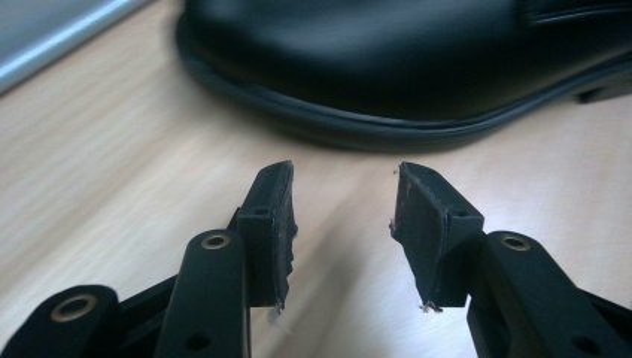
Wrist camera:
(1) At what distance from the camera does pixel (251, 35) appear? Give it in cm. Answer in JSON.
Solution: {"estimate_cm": 12}
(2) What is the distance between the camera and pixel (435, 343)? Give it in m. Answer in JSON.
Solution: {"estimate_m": 0.11}
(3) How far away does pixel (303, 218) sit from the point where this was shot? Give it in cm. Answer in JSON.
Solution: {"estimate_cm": 13}
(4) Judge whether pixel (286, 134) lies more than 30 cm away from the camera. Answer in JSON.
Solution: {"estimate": false}
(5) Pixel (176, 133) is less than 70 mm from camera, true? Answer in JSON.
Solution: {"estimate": false}
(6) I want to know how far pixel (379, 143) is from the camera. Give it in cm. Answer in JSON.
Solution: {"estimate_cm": 14}
